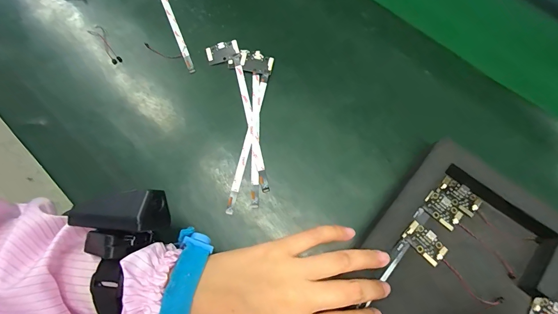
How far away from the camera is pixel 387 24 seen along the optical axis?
0.366 metres

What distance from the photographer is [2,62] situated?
351 millimetres

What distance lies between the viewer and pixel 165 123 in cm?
33.1

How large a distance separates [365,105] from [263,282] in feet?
0.712

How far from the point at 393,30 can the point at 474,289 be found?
27.5cm

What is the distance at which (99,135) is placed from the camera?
12.80 inches

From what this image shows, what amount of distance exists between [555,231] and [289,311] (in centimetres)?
23.5

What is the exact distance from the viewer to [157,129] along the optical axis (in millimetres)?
328

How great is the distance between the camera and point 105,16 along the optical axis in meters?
0.376

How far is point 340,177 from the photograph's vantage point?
31.4 cm

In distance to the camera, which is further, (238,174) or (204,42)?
(204,42)

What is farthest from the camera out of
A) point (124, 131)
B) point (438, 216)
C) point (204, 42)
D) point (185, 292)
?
point (204, 42)

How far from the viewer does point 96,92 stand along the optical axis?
0.335 metres

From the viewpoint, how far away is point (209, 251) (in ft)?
0.756

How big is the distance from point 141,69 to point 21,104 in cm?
12.9

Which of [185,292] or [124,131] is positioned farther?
[124,131]

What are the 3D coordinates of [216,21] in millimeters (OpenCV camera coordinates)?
(-75, -164, 371)

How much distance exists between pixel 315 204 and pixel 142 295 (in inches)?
6.55

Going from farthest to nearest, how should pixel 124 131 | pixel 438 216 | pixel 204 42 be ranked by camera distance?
1. pixel 204 42
2. pixel 124 131
3. pixel 438 216

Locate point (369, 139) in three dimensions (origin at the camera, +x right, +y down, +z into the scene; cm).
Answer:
(9.4, -1.9, 32.8)

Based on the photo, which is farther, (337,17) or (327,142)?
(337,17)

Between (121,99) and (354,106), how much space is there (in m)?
0.255

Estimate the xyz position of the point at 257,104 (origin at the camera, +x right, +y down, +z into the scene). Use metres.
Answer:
(-0.023, -0.056, 0.334)
